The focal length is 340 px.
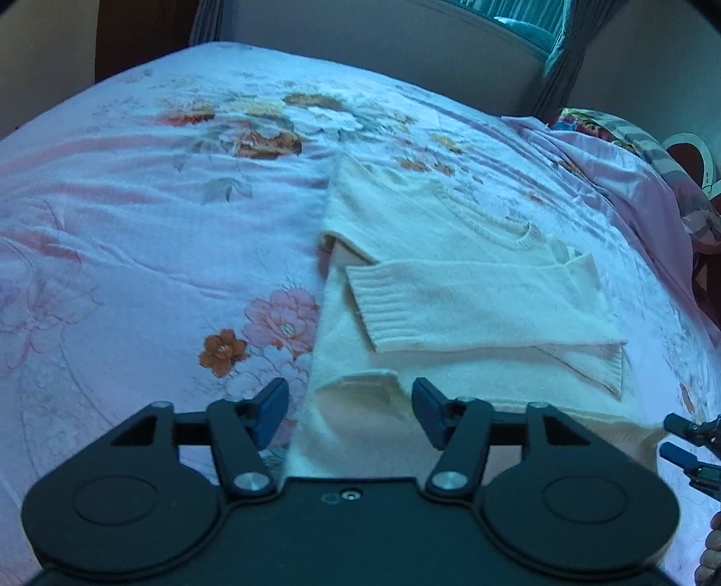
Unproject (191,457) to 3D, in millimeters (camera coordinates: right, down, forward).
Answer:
(-84, 79, 148)

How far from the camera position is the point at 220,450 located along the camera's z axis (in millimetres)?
69

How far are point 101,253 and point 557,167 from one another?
1.068 metres

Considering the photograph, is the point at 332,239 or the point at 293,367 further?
the point at 332,239

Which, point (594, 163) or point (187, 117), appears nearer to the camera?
point (187, 117)

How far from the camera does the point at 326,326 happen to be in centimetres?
22.8

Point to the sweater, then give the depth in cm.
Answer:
(451, 289), 28.1 cm

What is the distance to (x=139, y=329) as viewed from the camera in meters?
0.192

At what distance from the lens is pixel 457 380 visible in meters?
0.231

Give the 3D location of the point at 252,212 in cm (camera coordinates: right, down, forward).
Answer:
(-9.4, -8.7, 29.9)

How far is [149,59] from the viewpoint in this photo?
133.9 cm

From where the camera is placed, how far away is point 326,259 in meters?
0.284

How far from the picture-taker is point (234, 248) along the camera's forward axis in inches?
10.41

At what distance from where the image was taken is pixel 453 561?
0.040 metres

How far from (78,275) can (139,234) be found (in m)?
0.067

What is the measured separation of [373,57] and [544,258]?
1.631 m

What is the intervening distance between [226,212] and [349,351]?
0.180m

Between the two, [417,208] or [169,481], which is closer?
[169,481]
